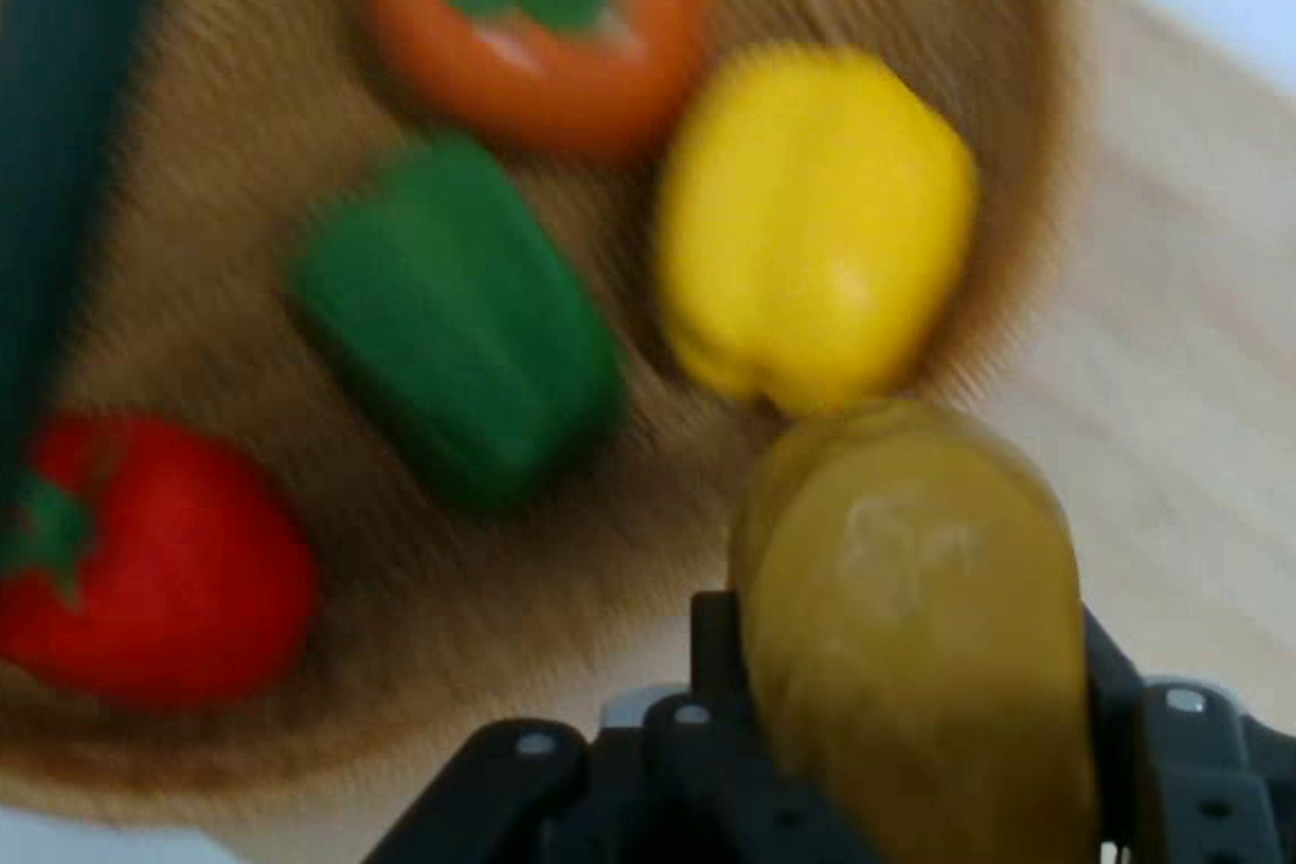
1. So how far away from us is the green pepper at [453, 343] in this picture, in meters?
The camera sees the green pepper at [453, 343] at a depth of 0.330 m.
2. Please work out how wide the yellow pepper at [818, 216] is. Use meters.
To grasp the yellow pepper at [818, 216], the gripper must open about 0.080 m.
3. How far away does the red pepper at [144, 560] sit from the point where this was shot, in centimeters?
In camera coordinates, the red pepper at [144, 560] has a depth of 31.2 cm.
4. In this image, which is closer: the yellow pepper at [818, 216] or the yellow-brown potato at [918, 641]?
Depth-wise, of the yellow pepper at [818, 216] and the yellow-brown potato at [918, 641], the nearer is the yellow-brown potato.
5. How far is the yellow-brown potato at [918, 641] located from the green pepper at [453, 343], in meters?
The green pepper at [453, 343] lies at a distance from the yellow-brown potato at [918, 641] of about 0.200 m.
